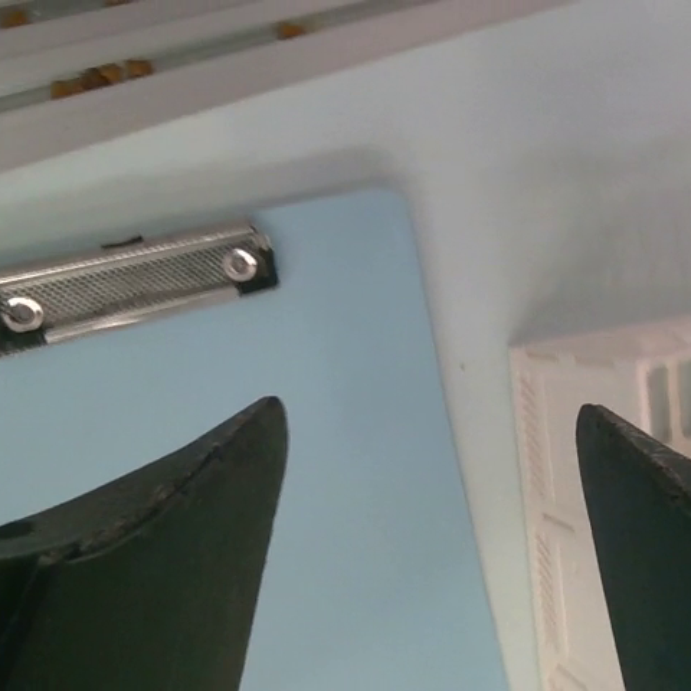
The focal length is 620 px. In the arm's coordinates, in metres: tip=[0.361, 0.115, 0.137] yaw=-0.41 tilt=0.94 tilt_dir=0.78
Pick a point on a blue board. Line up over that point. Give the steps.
Blue board: at (108, 418)
Where the gripper would land: (300, 384)
Offset right in the picture ≈ -0.070 m
Offset up in the picture ≈ -0.009 m
Picture right, in the arm's axes = (cos(yaw), sin(yaw)) = (cos(-0.41), sin(-0.41)) = (0.917, -0.399)
Picture up, in the arm's axes = (-sin(yaw), cos(yaw)) = (0.399, 0.917)
Move = offset right × picture right + offset up × picture up = -0.070 × (0.917, -0.399) + (-0.009) × (0.399, 0.917) = (-0.068, 0.020) m
Goal = tip + move = (0.361, 0.115) + (-0.068, 0.020) = (0.293, 0.135) m
Distance to move = √((-0.068)² + 0.020²) = 0.071 m
Lined up already (within 0.02 m)? 0.071 ≥ 0.02, so no
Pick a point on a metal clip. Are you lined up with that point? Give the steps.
Metal clip: at (123, 285)
Where the gripper would land: (300, 384)
Offset right in the picture ≈ -0.065 m
Offset up in the picture ≈ 0.039 m
Picture right, in the arm's axes = (cos(yaw), sin(yaw)) = (cos(-0.41), sin(-0.41)) = (0.917, -0.399)
Picture up, in the arm's axes = (-sin(yaw), cos(yaw)) = (0.399, 0.917)
Move = offset right × picture right + offset up × picture up = -0.065 × (0.917, -0.399) + 0.039 × (0.399, 0.917) = (-0.044, 0.062) m
Goal = tip + move = (0.361, 0.115) + (-0.044, 0.062) = (0.317, 0.177) m
Distance to move = √((-0.044)² + 0.062²) = 0.076 m
Lined up (within 0.02 m)? 0.076 ≥ 0.02, so no
